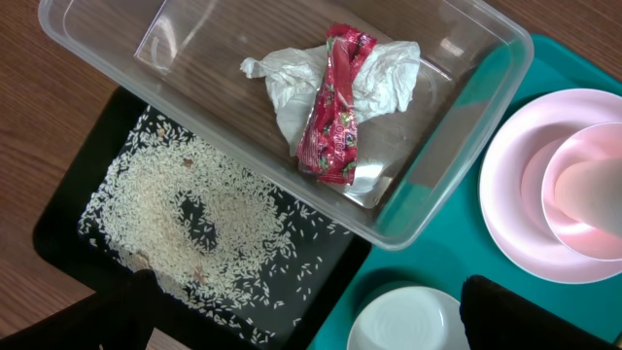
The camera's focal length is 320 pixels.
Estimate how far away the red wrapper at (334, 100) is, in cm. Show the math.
True size ≈ 13.3 cm
Edges: (322, 181), (347, 25)
Size in the image = √((347 − 322)² + (181 − 25)²) = 158 px
Depth = focal length × true size / size in the image = 320 × 13.3 / 158 = 26.9 cm
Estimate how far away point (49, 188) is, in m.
0.321
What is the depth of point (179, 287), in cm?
32.3
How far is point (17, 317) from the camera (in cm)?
32.7
